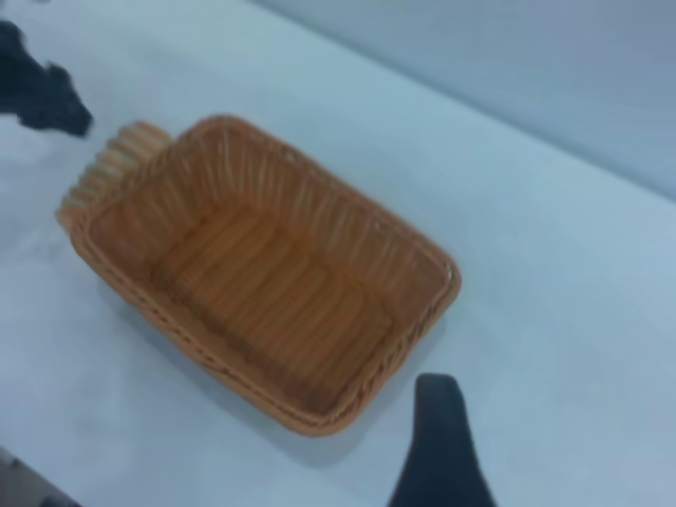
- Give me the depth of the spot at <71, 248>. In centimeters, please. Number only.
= 64.8
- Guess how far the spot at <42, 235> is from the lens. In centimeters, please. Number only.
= 65.5
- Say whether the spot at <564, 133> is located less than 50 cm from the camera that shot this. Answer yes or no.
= no
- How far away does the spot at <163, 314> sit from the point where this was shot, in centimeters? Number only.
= 51.9
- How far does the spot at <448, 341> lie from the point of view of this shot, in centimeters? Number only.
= 61.7
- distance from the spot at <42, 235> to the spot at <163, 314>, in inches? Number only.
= 8.6
